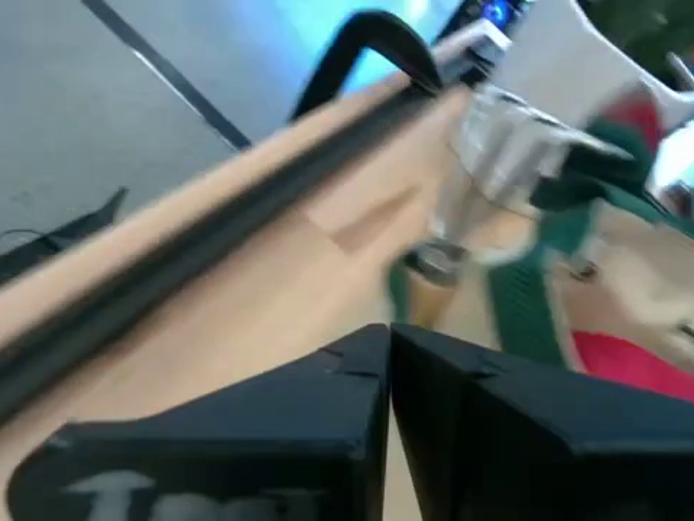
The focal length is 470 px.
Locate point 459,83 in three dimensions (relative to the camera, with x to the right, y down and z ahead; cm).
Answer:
(10.6, -16.7, 44.2)

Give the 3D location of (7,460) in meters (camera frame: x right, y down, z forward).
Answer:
(-0.118, 0.070, 0.161)

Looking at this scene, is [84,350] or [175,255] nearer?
[84,350]

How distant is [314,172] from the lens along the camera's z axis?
0.293m

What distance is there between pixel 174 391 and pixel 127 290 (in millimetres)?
47

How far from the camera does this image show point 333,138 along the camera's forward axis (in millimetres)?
315

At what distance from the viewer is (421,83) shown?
0.399m

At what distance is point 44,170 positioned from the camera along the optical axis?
1.112 meters

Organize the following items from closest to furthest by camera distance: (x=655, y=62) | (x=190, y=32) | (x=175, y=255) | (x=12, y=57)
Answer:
(x=175, y=255) < (x=655, y=62) < (x=12, y=57) < (x=190, y=32)

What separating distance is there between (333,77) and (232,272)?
247mm

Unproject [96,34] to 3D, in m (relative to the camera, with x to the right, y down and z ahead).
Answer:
(-0.764, -0.690, 1.420)

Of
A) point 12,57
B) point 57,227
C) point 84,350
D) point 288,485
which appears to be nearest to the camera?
point 288,485

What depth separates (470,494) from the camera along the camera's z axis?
0.216 ft

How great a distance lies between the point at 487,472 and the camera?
6.0cm

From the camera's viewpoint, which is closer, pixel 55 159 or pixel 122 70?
pixel 55 159

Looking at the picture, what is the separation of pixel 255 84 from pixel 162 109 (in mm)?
390

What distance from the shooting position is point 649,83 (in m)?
0.295

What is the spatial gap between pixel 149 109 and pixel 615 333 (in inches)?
56.65

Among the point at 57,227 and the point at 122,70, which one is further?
the point at 122,70

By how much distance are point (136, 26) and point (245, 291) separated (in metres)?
1.626

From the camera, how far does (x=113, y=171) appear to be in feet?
3.938

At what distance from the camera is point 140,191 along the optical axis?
3.962 feet

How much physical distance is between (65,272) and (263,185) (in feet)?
0.359
